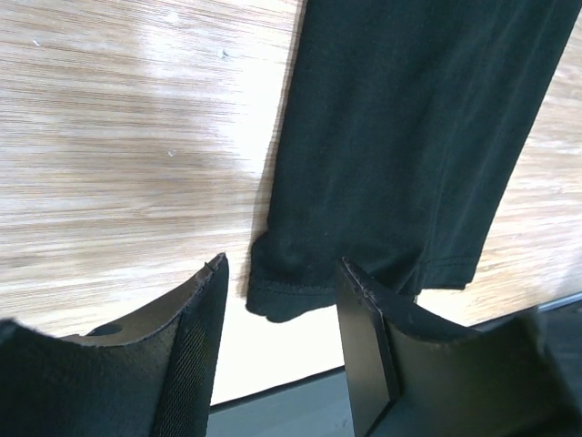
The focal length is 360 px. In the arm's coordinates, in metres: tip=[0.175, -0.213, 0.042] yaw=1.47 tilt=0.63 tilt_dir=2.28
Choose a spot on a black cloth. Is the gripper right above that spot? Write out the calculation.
Black cloth: at (415, 97)
Spot straight below the gripper: (253, 231)
Gap right in the picture ≈ 0.089 m
Gap up in the picture ≈ 0.060 m
Picture right, in the arm's axes = (cos(yaw), sin(yaw)) = (cos(1.47), sin(1.47)) = (0.101, 0.995)
Picture up, in the arm's axes = (-sin(yaw), cos(yaw)) = (-0.995, 0.101)
Move = gap right × picture right + gap up × picture up = 0.089 × (0.101, 0.995) + 0.060 × (-0.995, 0.101) = (-0.051, 0.095) m
New position = tip + move = (0.175, -0.213) + (-0.051, 0.095) = (0.124, -0.118) m
Length of the move = √((-0.051)² + 0.095²) = 0.108 m
Lined up (within 0.02 m)? 0.108 ≥ 0.02, so no
